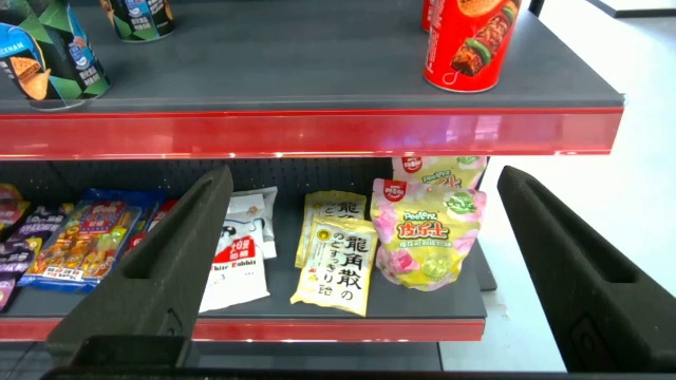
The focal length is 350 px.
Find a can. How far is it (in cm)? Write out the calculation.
Location: (472, 22)
Edge pixels: (430, 37), (507, 48)
Span in the image = √((507 - 430)² + (48 - 37)²) = 78 px
Physical span ≈ 6.1 cm
Depth = focal length × physical span / span in the image = 350 × 6.1 / 78 = 27.4 cm
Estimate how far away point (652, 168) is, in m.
1.59
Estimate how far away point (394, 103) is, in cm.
28.6
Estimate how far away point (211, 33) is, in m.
0.42
